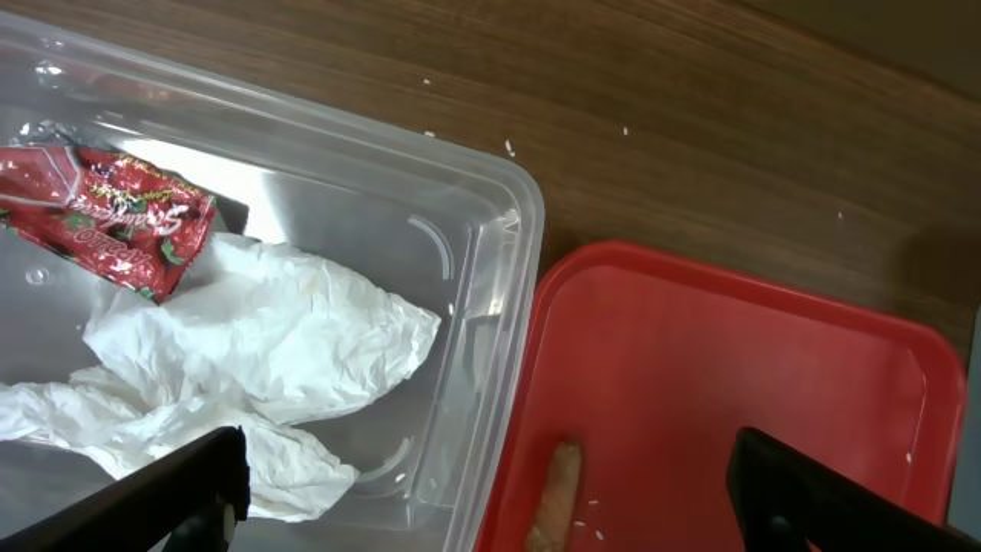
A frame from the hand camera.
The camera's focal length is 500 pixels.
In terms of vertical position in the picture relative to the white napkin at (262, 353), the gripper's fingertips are further down.
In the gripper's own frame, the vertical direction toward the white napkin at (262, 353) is down.
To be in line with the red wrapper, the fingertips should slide 179 mm to the left.
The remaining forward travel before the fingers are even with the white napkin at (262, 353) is 122 mm.
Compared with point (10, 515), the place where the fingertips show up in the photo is higher.
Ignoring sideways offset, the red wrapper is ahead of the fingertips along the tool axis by 152 mm.
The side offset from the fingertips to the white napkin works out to 107 mm to the left.
